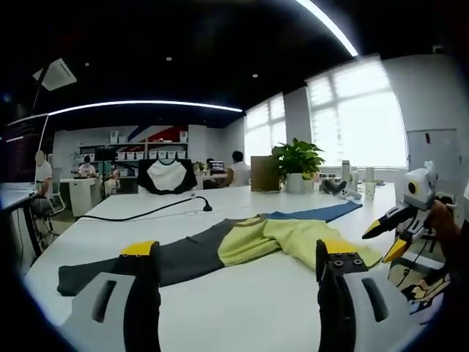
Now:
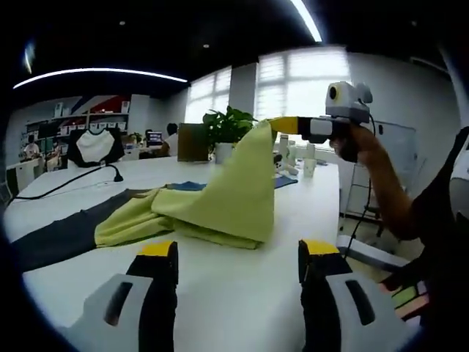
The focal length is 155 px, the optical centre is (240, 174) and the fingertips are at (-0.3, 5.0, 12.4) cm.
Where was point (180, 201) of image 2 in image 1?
[283, 228]
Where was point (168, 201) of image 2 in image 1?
[274, 228]
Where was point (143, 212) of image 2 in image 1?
[256, 237]
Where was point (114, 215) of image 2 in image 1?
[229, 240]
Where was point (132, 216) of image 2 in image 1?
[248, 241]
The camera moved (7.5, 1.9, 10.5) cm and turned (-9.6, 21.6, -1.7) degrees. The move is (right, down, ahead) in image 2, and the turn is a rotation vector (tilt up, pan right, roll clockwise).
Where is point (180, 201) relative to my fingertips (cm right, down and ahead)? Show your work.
In image 1: (283, 228)
Lens distortion: too large to triangulate
Depth by eye ≈ 24.6 cm
Right of the camera ≈ -10.1 cm
Down from the camera ≈ 4.6 cm
Offset = (right, down, depth) - fingertips = (-10.1, 4.6, 24.6) - (-0.3, 5.0, 12.4) = (-9.8, -0.4, 12.2) cm
Between the fingers? no
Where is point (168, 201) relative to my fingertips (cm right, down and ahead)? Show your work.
In image 1: (274, 228)
Lens distortion: too large to triangulate
Depth by eye ≈ 24.0 cm
Right of the camera ≈ -12.1 cm
Down from the camera ≈ 4.6 cm
Offset = (right, down, depth) - fingertips = (-12.1, 4.6, 24.0) - (-0.3, 5.0, 12.4) = (-11.8, -0.4, 11.6) cm
Between the fingers? no
